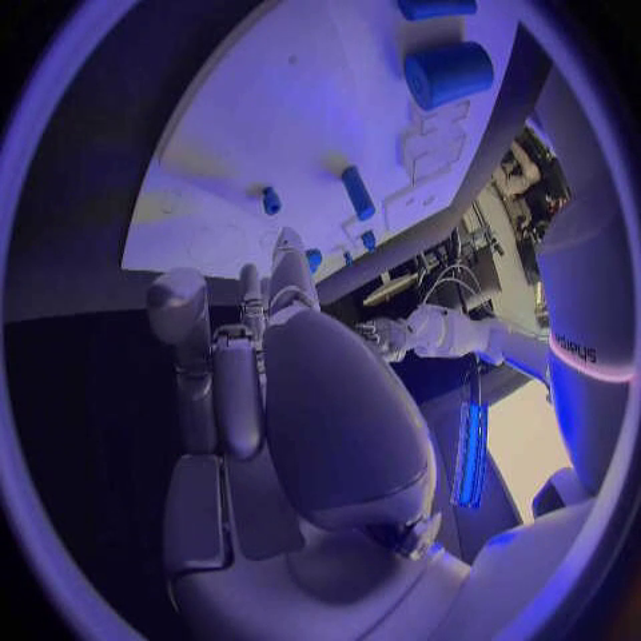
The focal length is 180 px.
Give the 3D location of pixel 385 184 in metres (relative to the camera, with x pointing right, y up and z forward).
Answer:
(0.084, 0.132, 0.189)

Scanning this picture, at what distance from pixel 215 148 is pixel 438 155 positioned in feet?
0.69

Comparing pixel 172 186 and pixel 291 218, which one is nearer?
pixel 172 186

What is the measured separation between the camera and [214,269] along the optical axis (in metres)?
0.21

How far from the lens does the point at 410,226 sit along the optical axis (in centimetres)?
34.4

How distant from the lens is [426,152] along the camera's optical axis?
0.13 m

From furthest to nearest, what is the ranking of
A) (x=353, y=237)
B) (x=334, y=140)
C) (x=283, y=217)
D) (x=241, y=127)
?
(x=353, y=237) > (x=283, y=217) > (x=334, y=140) > (x=241, y=127)

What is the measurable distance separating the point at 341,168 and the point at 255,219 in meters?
0.10

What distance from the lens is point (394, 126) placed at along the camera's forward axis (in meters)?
0.11

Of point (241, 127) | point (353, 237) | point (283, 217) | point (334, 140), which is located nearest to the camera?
point (241, 127)

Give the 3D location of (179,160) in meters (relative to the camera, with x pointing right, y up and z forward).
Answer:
(-0.090, 0.083, 0.079)

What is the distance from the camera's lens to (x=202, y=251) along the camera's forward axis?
0.17 metres

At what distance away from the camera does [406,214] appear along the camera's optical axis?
27.8cm

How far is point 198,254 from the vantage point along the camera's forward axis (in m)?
0.17

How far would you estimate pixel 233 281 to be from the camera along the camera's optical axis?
0.26 meters

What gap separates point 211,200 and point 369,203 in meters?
0.13

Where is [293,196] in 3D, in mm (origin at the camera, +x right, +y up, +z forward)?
(-23, 96, 160)

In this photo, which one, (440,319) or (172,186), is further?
(440,319)

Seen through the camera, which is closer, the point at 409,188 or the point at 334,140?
the point at 334,140

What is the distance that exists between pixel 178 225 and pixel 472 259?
1886 mm

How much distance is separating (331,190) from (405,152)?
0.09 meters

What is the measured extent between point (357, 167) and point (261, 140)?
9.9cm

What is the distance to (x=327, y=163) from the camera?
13.7 cm
